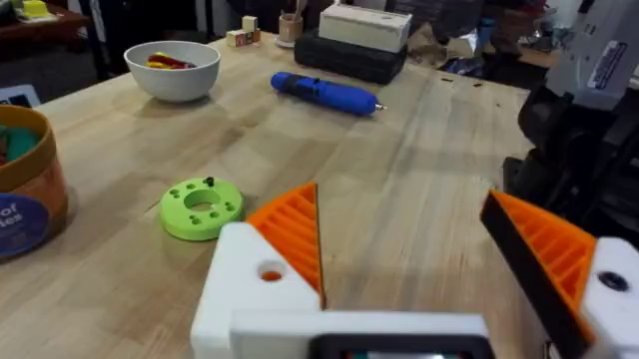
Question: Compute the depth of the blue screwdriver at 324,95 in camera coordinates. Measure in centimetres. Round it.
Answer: About 65 centimetres

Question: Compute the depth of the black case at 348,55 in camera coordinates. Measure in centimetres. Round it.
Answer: About 78 centimetres

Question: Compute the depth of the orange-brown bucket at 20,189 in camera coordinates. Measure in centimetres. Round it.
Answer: About 31 centimetres

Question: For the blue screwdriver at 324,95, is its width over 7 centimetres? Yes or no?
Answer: No

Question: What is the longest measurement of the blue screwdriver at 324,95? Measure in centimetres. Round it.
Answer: About 22 centimetres

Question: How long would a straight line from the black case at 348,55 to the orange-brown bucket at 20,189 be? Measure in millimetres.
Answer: About 637 millimetres

